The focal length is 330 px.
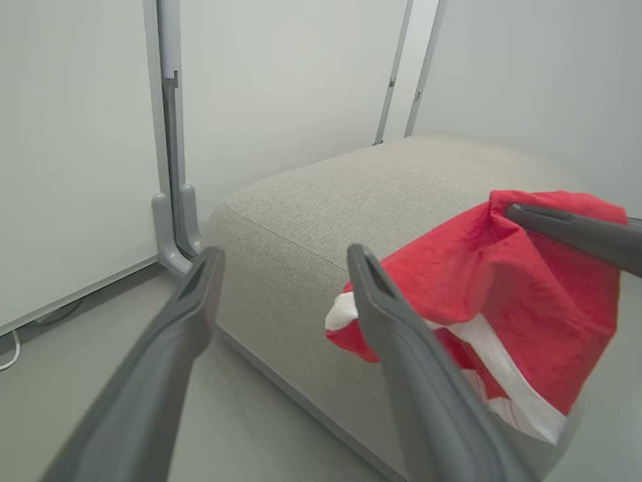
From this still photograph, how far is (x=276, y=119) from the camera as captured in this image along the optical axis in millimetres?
957

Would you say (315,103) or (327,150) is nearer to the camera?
(315,103)

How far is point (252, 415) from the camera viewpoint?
1.905ft

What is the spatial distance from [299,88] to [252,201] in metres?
0.612

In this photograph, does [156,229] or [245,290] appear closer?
[245,290]

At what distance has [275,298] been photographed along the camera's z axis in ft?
1.519

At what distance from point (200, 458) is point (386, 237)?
1.482 feet

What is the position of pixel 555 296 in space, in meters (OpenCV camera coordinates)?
(0.114, 0.027, 0.166)

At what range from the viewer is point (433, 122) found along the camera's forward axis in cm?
139.6

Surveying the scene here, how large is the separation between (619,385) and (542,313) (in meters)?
0.833

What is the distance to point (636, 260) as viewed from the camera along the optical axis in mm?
145

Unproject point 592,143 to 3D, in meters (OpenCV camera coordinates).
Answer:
(0.861, -0.310, 1.064)

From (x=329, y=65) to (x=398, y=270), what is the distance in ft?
3.428

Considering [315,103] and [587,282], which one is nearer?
[587,282]

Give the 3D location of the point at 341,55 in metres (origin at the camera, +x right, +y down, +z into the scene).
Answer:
(0.069, -0.623, 1.080)

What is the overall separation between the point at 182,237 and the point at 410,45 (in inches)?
47.64

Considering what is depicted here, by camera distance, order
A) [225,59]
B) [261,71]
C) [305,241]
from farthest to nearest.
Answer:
[261,71]
[225,59]
[305,241]

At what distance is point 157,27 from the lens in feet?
1.917

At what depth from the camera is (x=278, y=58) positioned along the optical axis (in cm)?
86.3

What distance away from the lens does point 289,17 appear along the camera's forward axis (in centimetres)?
83.3

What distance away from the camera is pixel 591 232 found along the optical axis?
0.159m

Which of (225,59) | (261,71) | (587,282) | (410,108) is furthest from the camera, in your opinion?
(410,108)

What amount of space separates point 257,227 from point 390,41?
118.3 centimetres
